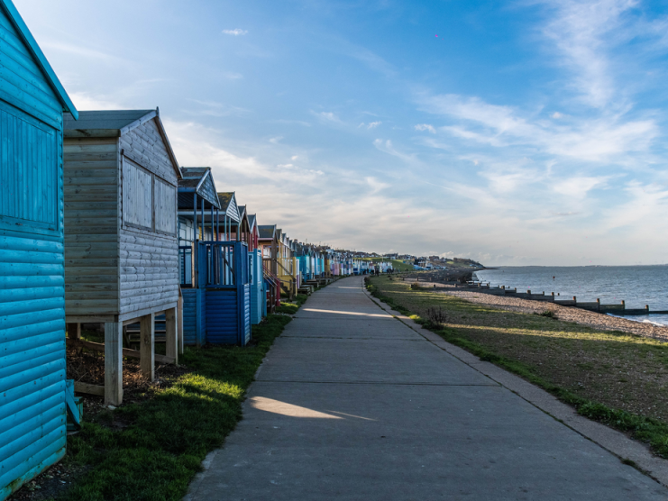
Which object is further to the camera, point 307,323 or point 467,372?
point 307,323

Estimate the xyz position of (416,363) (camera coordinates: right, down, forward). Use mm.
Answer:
(1857, 2553, 10524)

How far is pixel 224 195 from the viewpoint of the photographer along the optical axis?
14601 millimetres

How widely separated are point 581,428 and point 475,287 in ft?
186

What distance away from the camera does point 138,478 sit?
4.36 m

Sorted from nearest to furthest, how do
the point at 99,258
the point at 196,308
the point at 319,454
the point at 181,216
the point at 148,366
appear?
1. the point at 319,454
2. the point at 99,258
3. the point at 148,366
4. the point at 196,308
5. the point at 181,216

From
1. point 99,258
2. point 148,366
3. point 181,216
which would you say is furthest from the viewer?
point 181,216

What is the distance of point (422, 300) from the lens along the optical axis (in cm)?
3267

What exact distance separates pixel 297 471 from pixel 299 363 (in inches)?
217

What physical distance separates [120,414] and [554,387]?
284 inches

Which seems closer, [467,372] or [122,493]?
[122,493]

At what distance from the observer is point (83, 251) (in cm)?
678

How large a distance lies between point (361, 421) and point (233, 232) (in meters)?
15.5

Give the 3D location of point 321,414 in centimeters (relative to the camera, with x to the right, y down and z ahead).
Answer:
(-19, 236, 666)

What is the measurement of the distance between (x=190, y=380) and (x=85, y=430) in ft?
8.49

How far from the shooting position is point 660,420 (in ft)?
23.0

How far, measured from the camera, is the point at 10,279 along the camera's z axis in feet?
13.4

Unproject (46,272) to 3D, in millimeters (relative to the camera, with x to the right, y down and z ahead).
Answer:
(-2907, 226, 4663)

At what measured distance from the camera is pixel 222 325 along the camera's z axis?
12185 mm

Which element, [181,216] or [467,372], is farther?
[181,216]

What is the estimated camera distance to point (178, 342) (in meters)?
10.1

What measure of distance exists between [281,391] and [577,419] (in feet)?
14.8

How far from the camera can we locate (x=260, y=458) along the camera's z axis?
16.6 feet
